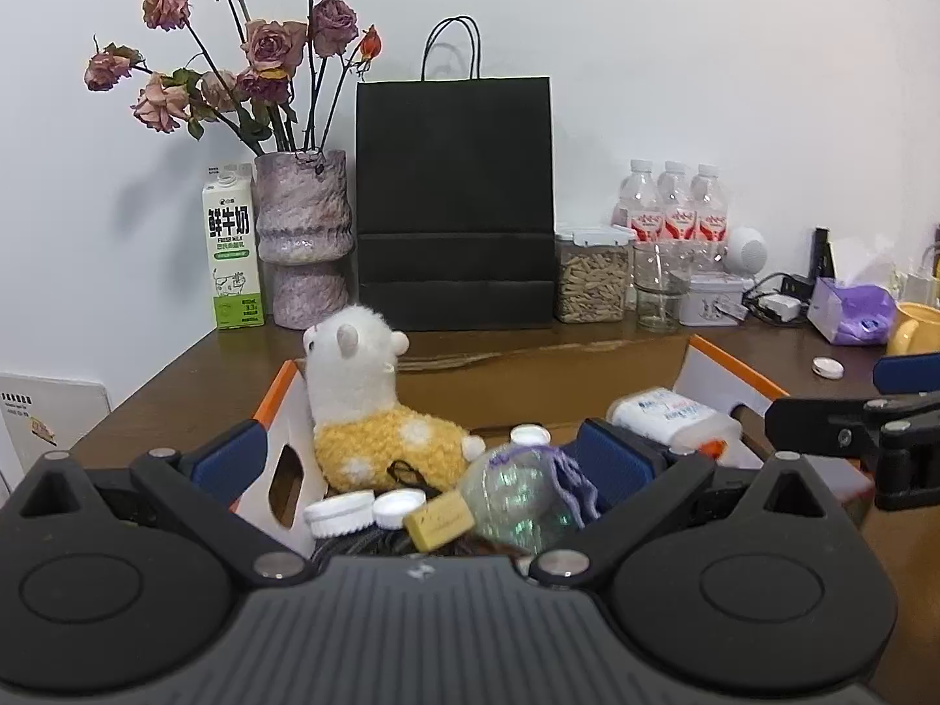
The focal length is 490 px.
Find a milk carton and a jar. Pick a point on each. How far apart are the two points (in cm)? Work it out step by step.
Milk carton: pixel (229, 188), depth ≈ 62.9 cm
Jar: pixel (595, 256), depth ≈ 61.4 cm
Gap across the image ≈ 50.5 cm
Depth gap = 62.9 - 61.4 = 1.5 cm
Distance = √(gap across the image² + depth gap²) = √(50.5² + 1.5²) = 50.5 cm
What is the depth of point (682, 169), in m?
0.663
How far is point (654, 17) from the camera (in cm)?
61.6
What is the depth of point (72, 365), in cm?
82.4
